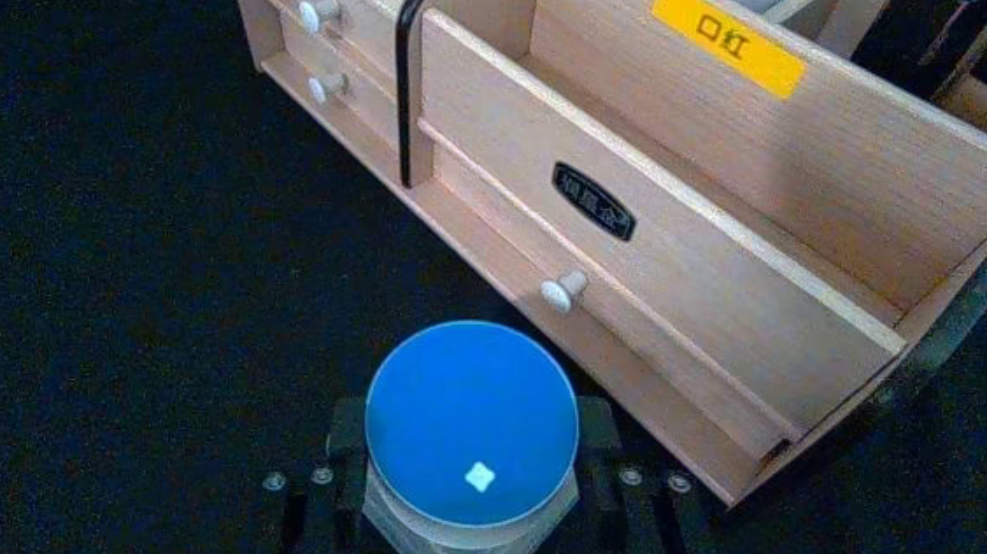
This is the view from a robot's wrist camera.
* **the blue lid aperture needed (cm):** 4.6
